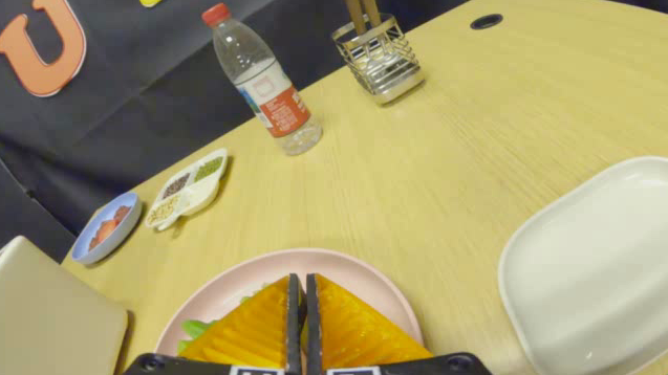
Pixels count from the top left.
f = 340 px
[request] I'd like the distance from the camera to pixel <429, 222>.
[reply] The camera is 10.2 inches from pixel <429, 222>.
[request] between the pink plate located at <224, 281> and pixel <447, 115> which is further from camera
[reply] It would be pixel <447, 115>.
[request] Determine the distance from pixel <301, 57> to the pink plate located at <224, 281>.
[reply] Roughly 25.0 inches.
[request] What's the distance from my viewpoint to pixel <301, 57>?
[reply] Roughly 28.7 inches.
